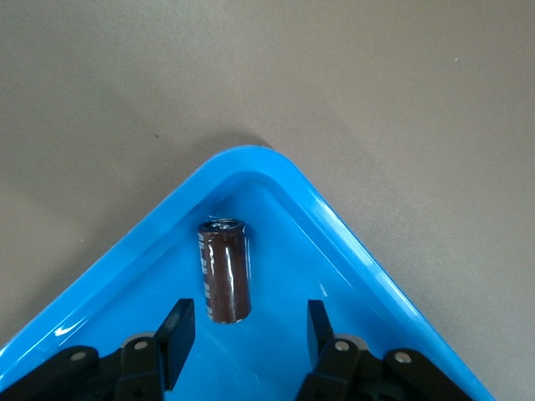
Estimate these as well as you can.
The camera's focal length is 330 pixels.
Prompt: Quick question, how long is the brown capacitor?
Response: I'd guess 67 millimetres.

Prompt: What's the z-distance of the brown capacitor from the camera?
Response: Close to 198 millimetres.

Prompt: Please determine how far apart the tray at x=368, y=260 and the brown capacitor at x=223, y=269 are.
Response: Roughly 87 millimetres.

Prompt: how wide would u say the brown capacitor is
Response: That'd be about 28 millimetres.

